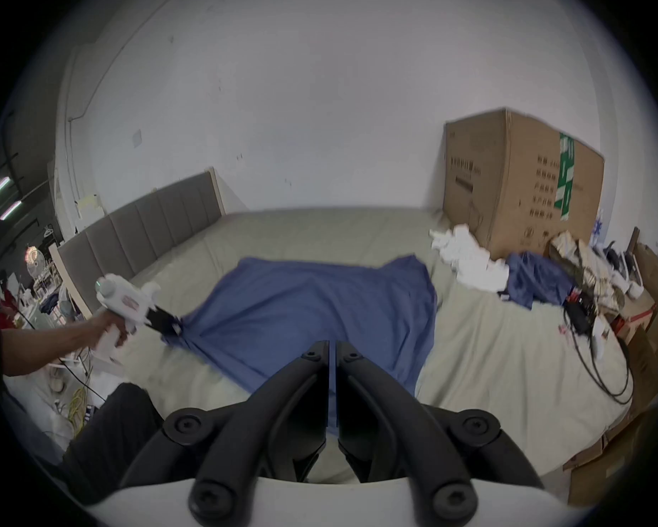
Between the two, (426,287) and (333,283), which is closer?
(426,287)

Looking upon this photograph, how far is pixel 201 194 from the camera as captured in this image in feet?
3.782

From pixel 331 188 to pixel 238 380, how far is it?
1.076 metres

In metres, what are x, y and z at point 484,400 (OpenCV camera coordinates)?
(0.260, 0.232, 0.221)

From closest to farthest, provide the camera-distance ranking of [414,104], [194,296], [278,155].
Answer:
[194,296] < [414,104] < [278,155]

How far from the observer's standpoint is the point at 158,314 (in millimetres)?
328

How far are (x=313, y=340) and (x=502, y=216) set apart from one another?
605 mm

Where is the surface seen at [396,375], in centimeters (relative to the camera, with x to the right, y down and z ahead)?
(11.2, 18.9, 29.6)

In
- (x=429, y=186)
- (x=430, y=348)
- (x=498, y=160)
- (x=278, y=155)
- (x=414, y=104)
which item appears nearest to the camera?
(x=430, y=348)

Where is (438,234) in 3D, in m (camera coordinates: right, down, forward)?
(0.421, -0.109, 0.702)

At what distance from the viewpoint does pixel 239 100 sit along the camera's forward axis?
0.930 meters

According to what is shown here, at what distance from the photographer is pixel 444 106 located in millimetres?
723

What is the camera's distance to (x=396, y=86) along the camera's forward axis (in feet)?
2.425

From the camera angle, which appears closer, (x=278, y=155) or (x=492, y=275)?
(x=492, y=275)

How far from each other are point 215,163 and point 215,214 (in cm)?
37.8

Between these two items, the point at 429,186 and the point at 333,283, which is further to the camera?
the point at 429,186

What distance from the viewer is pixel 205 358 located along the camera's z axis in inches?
13.91

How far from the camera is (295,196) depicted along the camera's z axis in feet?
4.016

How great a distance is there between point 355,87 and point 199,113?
1.126 meters

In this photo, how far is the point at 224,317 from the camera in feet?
1.516

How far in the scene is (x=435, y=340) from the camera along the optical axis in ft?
1.142

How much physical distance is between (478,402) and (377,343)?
0.223 meters

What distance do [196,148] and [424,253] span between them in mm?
1668
